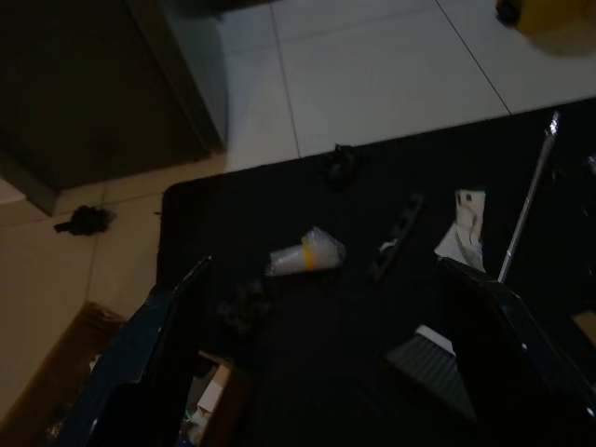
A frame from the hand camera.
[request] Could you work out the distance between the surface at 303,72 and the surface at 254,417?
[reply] 78.6 centimetres.
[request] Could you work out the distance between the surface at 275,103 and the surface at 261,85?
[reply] 8.2 centimetres.
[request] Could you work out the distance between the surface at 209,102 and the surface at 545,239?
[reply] 66.4 centimetres.
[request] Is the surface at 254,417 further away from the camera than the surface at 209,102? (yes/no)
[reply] No.
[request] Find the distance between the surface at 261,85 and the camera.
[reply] 93.7 centimetres.
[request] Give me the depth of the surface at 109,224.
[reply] 79.4 centimetres.
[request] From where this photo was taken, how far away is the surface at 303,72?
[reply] 93.9 centimetres.
